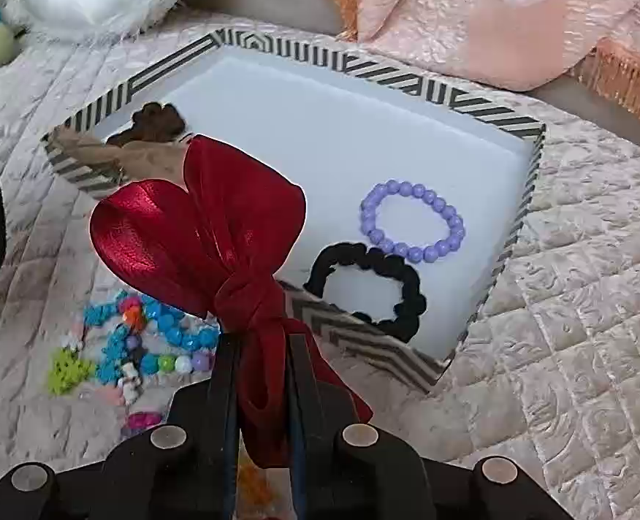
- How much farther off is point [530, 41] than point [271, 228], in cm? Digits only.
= 22.0
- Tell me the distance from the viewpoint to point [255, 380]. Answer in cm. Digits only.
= 10.6
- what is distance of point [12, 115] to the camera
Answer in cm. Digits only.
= 38.5
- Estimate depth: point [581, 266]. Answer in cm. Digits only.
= 27.0
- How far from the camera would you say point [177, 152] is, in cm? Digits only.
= 27.9
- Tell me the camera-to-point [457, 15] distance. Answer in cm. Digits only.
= 39.4
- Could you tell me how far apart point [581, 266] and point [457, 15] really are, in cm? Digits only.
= 27.9
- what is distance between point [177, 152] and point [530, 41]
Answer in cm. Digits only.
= 33.6
